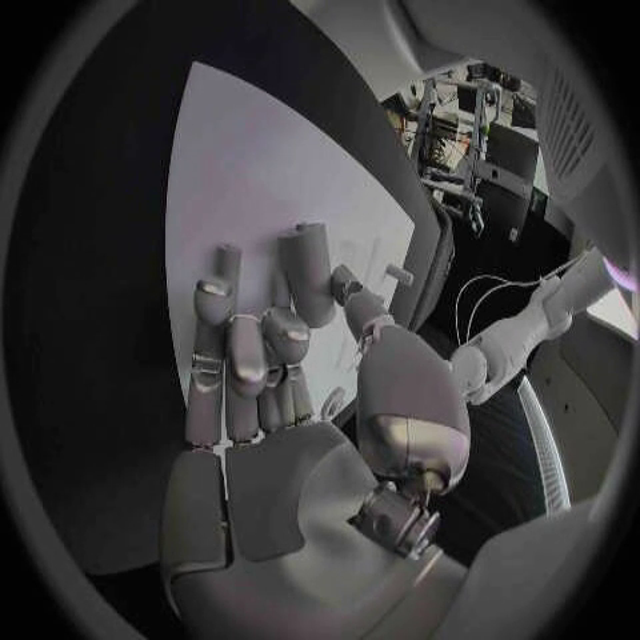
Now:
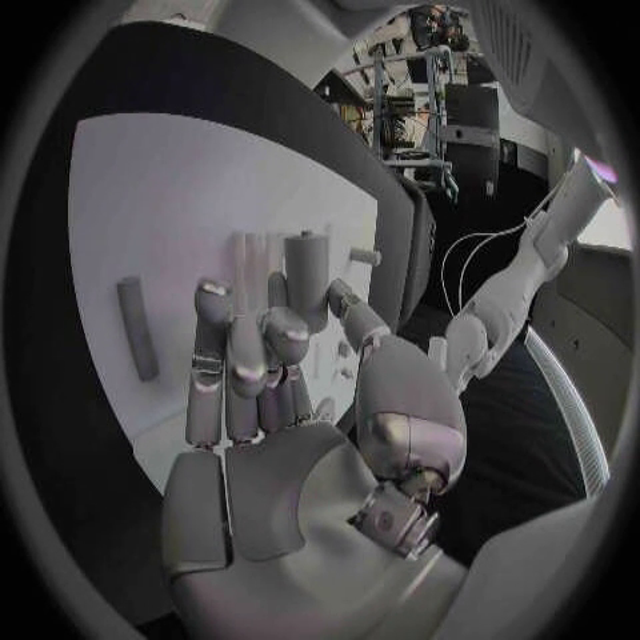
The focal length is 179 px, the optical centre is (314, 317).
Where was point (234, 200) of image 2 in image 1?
[319, 203]
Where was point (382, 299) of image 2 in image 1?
[396, 309]
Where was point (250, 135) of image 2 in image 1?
[339, 150]
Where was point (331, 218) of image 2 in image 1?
[379, 234]
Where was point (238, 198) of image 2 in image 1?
[322, 202]
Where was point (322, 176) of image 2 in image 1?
[380, 198]
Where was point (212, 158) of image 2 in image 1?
[310, 161]
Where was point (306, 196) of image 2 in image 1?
[366, 213]
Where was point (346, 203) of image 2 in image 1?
[391, 223]
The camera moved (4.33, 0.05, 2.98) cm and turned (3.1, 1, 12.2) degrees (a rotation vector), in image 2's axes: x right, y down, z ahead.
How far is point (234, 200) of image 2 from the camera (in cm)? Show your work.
In image 1: (319, 203)
Lens distortion: too large to triangulate
Depth by eye ≈ 10.8 cm
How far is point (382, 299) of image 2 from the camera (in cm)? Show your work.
In image 1: (396, 309)
Lens distortion: small
Corrected for the turn = (396, 309) rotated by (-3.1, -1, -12.2) degrees = (390, 302)
Shift in x = 390 − 382 = 8 px, too small to triangulate
Depth by eye ≈ 41.6 cm
